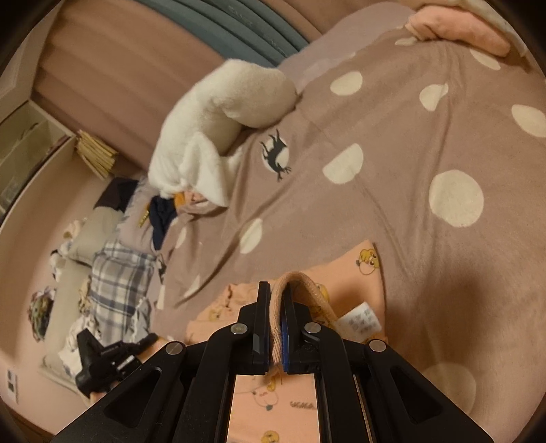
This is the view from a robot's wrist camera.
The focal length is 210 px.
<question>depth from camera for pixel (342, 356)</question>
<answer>60 mm.</answer>
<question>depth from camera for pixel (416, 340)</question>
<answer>123 mm.</answer>
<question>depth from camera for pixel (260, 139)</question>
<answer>416 mm.</answer>
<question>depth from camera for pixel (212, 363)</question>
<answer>58 mm.</answer>
